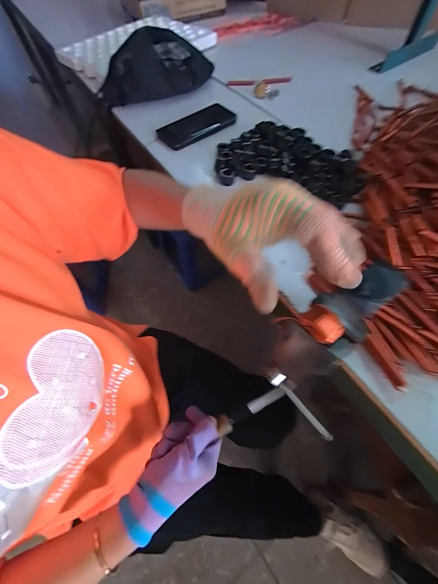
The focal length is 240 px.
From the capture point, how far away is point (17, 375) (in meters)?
0.175

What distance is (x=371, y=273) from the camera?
23.6cm

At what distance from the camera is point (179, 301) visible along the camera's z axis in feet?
3.697

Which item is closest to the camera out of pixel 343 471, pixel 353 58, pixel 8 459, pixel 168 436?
pixel 8 459

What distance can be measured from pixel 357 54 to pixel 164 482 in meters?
1.064

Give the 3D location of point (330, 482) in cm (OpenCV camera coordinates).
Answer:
(34.8, 59.8, 75.9)

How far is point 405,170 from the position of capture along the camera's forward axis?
380mm

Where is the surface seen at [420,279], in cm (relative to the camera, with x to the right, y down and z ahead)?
(24.2, -1.5, 29.0)

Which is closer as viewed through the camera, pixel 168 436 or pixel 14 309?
pixel 14 309

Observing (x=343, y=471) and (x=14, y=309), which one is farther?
(x=343, y=471)

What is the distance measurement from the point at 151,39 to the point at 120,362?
0.715 m

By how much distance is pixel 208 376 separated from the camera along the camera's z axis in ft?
1.636

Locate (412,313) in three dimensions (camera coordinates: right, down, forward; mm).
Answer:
(220, 25, 276)

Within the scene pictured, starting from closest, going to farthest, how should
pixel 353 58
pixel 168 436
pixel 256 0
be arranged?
1. pixel 168 436
2. pixel 353 58
3. pixel 256 0

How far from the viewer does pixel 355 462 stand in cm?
74.6

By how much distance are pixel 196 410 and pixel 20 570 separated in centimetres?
22.2

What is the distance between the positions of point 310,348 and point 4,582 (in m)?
0.365

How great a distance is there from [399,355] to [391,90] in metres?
0.724

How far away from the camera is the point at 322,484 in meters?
0.765

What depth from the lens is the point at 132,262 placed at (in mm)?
1157

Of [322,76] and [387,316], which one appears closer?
[387,316]

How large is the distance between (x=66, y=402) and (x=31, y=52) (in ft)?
9.278

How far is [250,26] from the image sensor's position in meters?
0.828
